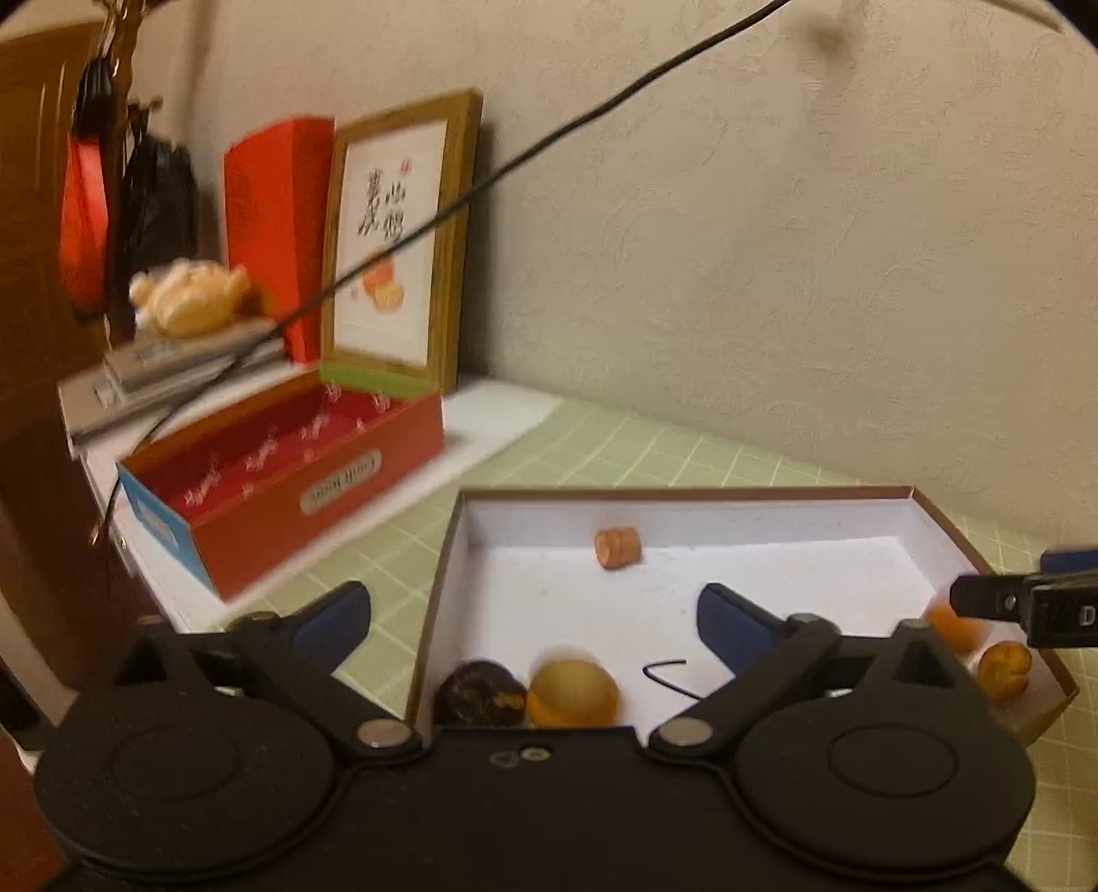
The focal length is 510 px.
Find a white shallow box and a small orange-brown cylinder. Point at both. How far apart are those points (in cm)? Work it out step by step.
White shallow box: pixel (687, 496), depth ≈ 31.3 cm
Small orange-brown cylinder: pixel (618, 547), depth ≈ 30.5 cm
Difference across the image ≈ 5.4 cm
Depth difference = 31.3 - 30.5 = 0.8 cm
Straight-line distance = √(difference across the image² + depth difference²) = √(5.4² + 0.8²) = 5.5 cm
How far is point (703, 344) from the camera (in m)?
0.467
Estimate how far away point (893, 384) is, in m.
0.374
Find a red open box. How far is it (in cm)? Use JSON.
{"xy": [323, 501], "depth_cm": 33.3}
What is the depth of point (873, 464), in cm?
41.0
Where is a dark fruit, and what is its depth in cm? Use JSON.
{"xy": [481, 694], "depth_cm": 20.2}
